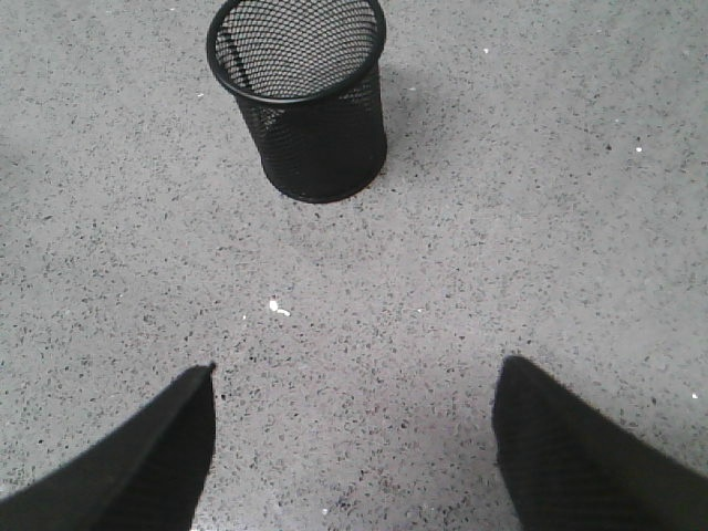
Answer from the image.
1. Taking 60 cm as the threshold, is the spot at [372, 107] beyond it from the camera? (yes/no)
no
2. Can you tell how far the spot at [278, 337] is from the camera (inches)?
Along the camera's viewing axis, the spot at [278, 337] is 12 in out.
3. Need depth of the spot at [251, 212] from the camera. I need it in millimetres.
The spot at [251, 212] has a depth from the camera of 338 mm.
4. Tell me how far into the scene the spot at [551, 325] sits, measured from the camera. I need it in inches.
Measured from the camera, the spot at [551, 325] is 11 in away.
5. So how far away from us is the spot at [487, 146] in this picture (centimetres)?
The spot at [487, 146] has a depth from the camera of 34 cm.
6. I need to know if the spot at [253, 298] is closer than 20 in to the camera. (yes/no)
yes
